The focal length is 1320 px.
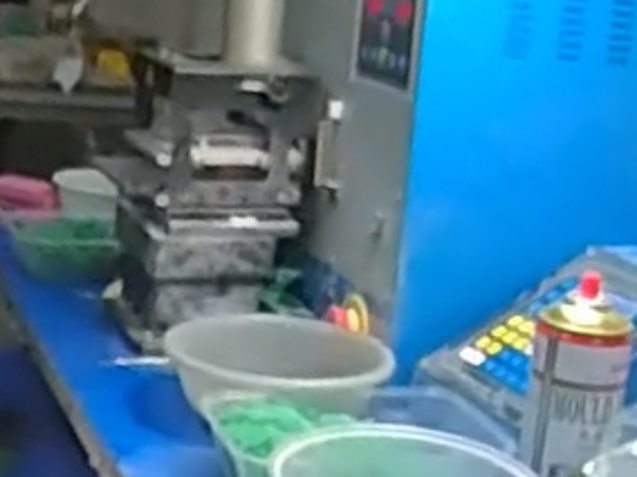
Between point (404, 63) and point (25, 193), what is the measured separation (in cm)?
69.0

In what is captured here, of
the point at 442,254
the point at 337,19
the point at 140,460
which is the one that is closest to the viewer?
the point at 140,460

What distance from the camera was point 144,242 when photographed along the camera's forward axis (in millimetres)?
1246

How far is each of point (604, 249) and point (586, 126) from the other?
0.366 ft

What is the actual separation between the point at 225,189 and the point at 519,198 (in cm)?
27.1

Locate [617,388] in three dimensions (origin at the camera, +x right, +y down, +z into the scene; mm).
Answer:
(197, 99, 866)

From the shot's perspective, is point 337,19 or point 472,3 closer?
point 472,3

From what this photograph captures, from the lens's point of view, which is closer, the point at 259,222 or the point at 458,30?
the point at 458,30

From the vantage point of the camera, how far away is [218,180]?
120.7 cm

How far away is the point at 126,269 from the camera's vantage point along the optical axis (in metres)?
1.369

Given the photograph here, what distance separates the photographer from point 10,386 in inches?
54.60

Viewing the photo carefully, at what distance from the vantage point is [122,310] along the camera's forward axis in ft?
4.325

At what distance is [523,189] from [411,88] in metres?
0.136

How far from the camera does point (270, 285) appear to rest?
1305 mm

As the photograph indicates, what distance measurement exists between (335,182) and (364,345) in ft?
0.615

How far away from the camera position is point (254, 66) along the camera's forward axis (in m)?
1.233

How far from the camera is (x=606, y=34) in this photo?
1.101 metres

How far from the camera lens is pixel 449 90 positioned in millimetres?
1078

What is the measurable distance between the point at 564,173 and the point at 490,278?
0.362 ft

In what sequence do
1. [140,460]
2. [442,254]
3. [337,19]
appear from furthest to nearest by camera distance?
[337,19], [442,254], [140,460]

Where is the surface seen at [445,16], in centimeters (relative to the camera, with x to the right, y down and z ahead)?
(10.2, -17.9, 105.8)

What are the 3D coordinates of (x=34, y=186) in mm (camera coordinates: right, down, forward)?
(-346, -63, 1618)
